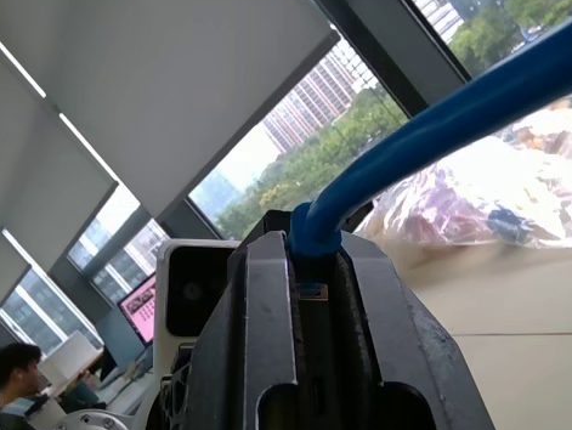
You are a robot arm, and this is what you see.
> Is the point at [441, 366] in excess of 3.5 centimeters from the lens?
yes
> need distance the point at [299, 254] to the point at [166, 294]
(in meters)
Somewhere around 0.132 meters.
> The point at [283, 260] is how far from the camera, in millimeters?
Depth: 79 millimeters.
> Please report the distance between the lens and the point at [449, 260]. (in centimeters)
51.7 centimeters or so.
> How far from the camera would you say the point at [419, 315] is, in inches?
That's 2.7 inches.
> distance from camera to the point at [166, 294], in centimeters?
Around 20.0 centimeters.
